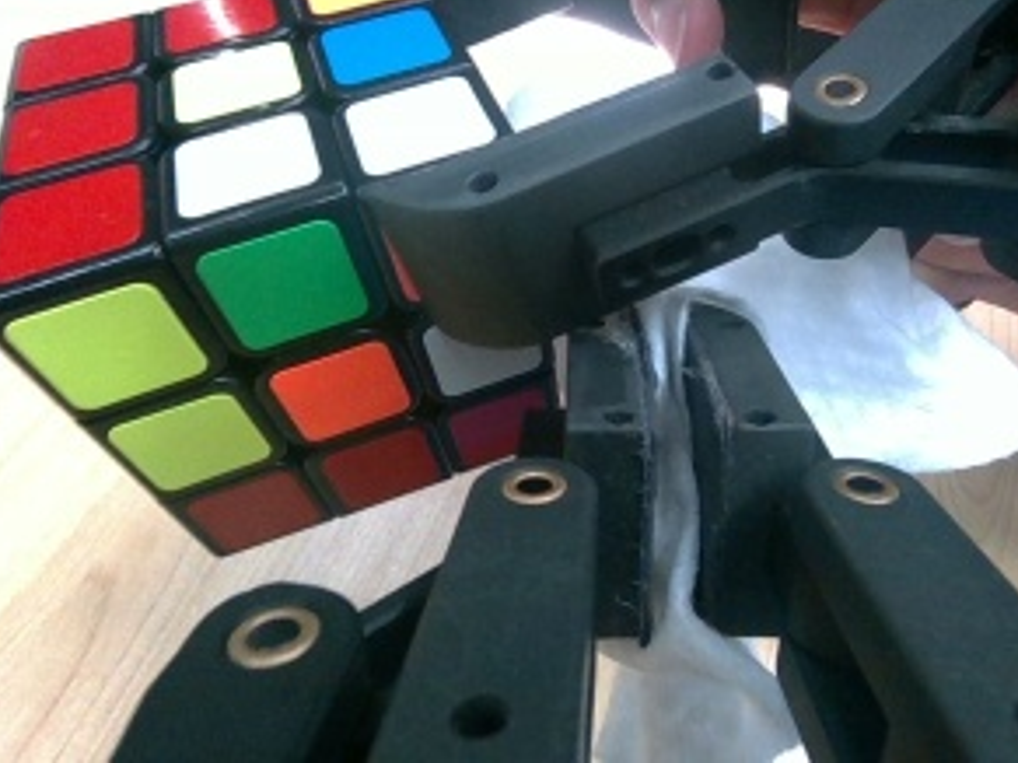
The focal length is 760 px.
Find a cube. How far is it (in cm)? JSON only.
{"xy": [229, 253], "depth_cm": 6.5}
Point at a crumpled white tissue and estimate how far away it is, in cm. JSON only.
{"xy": [855, 358], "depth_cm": 11.3}
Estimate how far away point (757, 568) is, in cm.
9.2
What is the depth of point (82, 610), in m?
0.190
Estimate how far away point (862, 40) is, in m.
0.069
